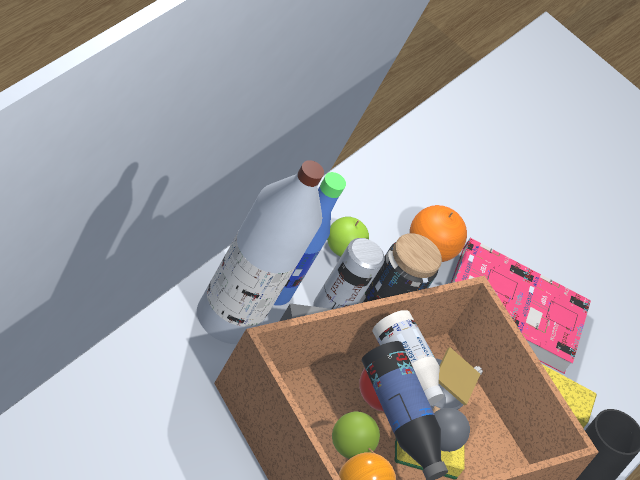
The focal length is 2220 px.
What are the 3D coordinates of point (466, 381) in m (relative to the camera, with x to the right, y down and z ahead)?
(0.198, 0.191, 3.004)

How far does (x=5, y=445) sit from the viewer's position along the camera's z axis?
2718 mm

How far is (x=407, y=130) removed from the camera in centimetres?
337.3

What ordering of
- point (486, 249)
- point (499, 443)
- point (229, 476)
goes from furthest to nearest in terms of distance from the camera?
point (486, 249), point (499, 443), point (229, 476)

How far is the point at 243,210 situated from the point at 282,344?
3.196 ft

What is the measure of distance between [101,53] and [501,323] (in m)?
0.694

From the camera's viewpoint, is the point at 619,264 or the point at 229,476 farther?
the point at 619,264

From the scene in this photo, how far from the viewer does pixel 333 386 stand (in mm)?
2981

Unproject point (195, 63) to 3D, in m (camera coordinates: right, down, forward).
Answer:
(-0.170, -0.241, 3.036)

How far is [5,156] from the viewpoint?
269.5cm

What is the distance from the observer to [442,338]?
3.116 meters

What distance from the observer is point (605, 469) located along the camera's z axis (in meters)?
2.985

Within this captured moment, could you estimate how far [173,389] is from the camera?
2876 mm

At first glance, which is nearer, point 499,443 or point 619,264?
point 499,443

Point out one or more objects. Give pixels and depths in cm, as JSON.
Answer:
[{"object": "bottle", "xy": [406, 406], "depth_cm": 282.4}, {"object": "ball", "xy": [452, 428], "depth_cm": 285.5}]

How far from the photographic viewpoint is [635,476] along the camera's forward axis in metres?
4.210

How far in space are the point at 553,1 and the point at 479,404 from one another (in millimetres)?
2168

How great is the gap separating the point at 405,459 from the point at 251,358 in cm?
26.4
